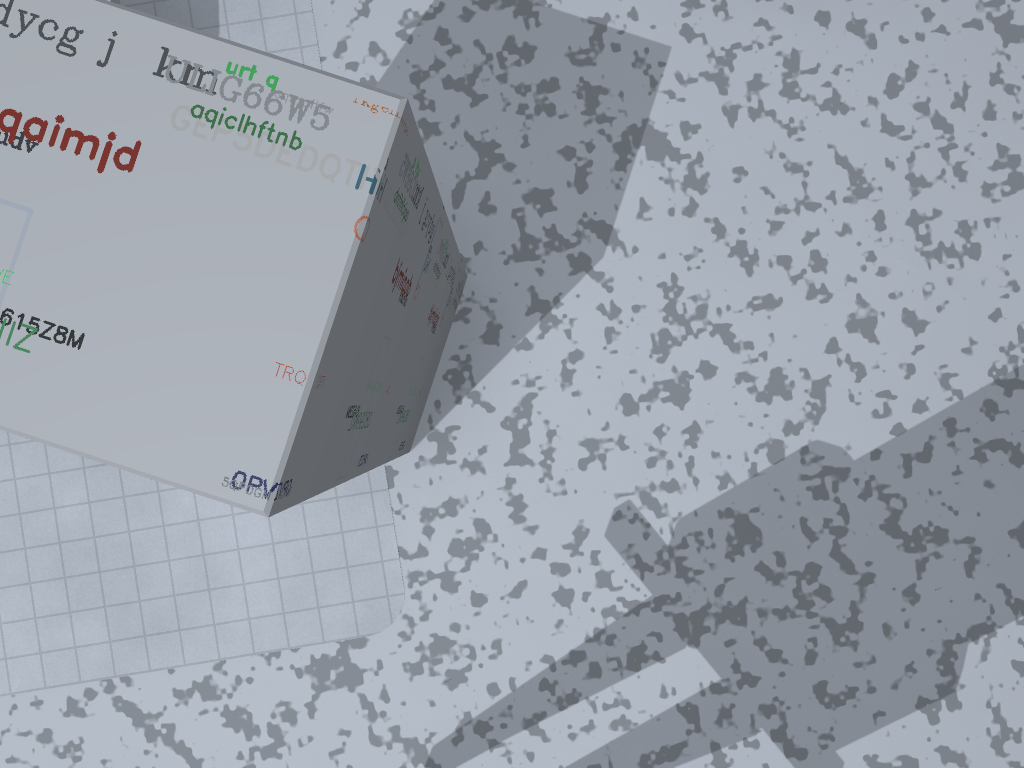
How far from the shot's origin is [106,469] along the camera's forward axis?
1.032ft

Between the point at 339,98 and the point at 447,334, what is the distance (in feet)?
0.596

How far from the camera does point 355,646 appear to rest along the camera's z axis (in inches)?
12.34

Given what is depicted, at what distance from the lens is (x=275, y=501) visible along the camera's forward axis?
5.19 inches

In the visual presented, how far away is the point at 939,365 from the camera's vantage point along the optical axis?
0.316 m

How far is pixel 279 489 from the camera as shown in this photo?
0.433 ft

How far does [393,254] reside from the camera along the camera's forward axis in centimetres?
16.1

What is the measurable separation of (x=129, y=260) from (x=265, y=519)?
0.648 feet

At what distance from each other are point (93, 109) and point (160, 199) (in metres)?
0.017

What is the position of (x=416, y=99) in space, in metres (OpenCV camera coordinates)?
(-0.035, -0.103, 0.318)

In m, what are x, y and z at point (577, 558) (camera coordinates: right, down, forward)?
(0.023, 0.062, 0.314)

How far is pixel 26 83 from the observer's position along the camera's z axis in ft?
0.431

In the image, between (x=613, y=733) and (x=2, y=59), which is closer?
(x=2, y=59)

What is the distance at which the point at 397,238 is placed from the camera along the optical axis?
0.160 meters

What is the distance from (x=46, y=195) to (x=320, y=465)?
2.41 inches

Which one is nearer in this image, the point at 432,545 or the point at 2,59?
the point at 2,59

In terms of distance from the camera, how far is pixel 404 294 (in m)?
0.189

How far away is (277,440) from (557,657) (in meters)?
0.210

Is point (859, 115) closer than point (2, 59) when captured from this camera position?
No

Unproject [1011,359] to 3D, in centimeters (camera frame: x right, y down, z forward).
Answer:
(18.0, -0.9, 31.6)
